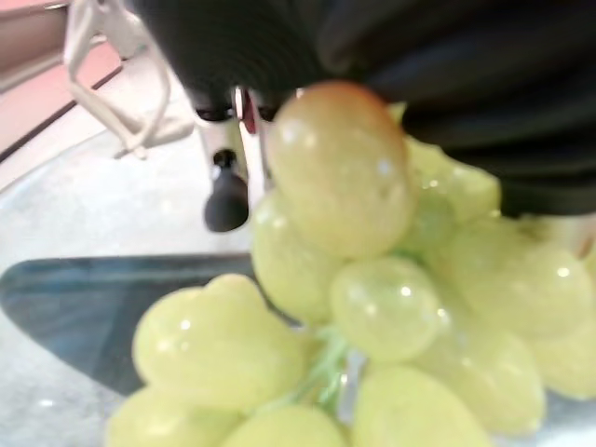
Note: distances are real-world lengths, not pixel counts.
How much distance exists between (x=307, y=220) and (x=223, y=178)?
2.69 inches

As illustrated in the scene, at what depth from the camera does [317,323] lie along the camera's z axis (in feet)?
0.261

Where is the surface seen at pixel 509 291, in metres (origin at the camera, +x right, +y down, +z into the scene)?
(0.053, 0.014, 0.075)

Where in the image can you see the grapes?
(345, 280)

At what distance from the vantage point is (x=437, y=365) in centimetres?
7.8

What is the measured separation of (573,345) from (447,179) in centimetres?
5.8

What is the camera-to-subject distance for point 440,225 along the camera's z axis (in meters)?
0.083

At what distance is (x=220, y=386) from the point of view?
7.9 cm

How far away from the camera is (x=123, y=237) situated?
0.264 meters

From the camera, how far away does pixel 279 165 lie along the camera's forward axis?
0.068 meters

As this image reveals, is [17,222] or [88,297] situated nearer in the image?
[88,297]

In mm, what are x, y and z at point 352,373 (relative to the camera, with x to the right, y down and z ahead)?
(16, 45, 96)

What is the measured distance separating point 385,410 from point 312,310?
2.8 centimetres

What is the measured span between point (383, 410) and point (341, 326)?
0.065 ft

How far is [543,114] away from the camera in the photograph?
0.159 ft

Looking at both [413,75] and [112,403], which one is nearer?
[413,75]

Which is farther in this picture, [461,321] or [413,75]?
[461,321]

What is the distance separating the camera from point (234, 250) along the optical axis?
0.234m
